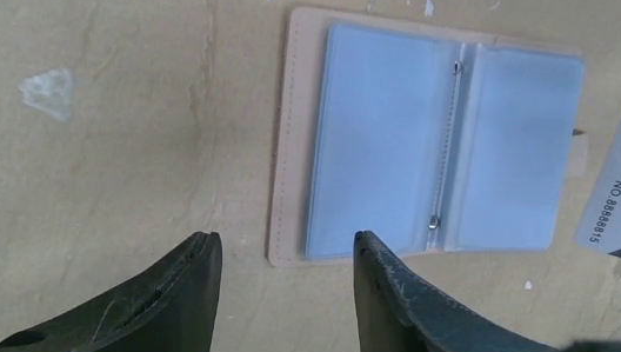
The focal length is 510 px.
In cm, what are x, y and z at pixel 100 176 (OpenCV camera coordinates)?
(-7.3, 0.0, 17.5)

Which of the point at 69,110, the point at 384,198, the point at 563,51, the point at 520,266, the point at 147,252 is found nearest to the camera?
the point at 69,110

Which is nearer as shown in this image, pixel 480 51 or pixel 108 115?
pixel 108 115

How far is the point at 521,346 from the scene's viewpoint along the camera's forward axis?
69 millimetres

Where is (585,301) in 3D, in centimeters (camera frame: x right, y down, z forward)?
(16.6, 7.6, 30.5)

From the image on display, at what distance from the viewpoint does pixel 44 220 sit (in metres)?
0.17

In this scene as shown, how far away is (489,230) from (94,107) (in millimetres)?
182

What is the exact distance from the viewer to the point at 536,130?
239 mm

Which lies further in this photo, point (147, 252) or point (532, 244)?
point (532, 244)

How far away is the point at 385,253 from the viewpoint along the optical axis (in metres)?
0.12

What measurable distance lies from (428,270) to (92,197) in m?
0.16

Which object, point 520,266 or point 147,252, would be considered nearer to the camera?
point 147,252

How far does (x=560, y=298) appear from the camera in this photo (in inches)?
11.59

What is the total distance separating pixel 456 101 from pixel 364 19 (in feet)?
0.19

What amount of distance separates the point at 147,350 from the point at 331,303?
157 millimetres

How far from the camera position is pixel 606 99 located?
0.27 metres

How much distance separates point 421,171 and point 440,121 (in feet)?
0.08

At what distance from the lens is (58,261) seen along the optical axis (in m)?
0.18

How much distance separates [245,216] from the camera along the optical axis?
201mm

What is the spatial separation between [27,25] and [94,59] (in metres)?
0.02

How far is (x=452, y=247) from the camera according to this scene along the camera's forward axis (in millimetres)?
239

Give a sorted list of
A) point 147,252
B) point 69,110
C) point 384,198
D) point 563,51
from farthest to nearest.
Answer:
point 563,51 → point 384,198 → point 147,252 → point 69,110

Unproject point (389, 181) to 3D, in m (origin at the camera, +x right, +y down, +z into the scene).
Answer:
(0.034, 0.002, 0.219)
